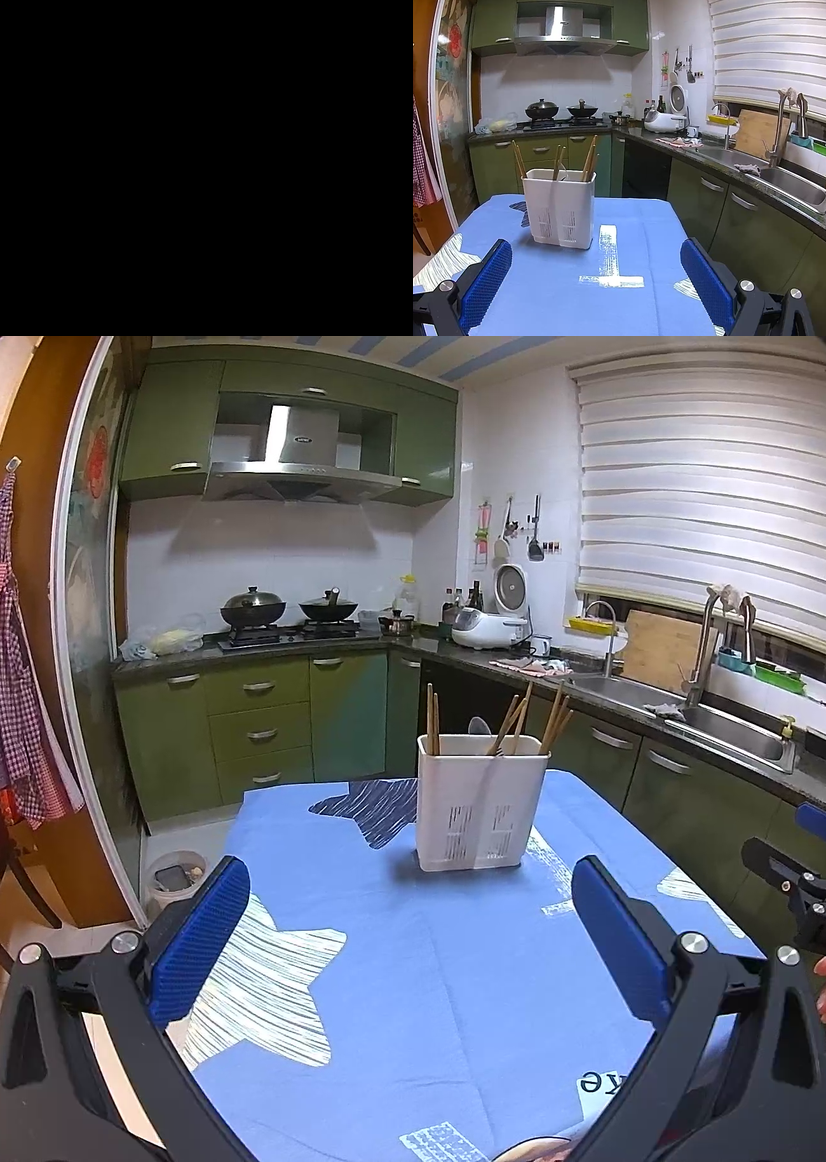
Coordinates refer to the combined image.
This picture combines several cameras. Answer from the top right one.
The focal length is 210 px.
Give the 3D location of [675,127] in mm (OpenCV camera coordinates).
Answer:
(455, -323, 1622)

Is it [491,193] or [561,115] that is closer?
[491,193]

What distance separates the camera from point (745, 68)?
1.162 meters

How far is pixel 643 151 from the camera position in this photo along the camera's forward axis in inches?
54.71

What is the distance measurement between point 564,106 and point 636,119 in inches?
33.04

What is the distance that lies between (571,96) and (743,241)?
2103mm

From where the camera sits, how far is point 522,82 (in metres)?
1.915

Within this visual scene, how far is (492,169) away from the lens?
1555 mm

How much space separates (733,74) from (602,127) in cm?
123.3

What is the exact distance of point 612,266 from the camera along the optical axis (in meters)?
0.379

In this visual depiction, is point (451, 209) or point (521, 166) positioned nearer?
point (521, 166)

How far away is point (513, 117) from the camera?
1768 millimetres

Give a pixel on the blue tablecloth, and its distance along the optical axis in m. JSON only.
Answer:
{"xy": [582, 300], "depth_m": 0.291}

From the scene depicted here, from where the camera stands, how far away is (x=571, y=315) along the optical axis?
258 mm

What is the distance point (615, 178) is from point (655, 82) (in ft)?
3.502

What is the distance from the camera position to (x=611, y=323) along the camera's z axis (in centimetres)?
25.1

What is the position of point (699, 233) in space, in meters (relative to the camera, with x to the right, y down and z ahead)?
(0.395, 0.307, 0.925)

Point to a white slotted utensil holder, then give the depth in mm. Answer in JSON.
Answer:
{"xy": [560, 210], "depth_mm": 392}

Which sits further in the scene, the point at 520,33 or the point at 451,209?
the point at 520,33

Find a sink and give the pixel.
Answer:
(791, 187)
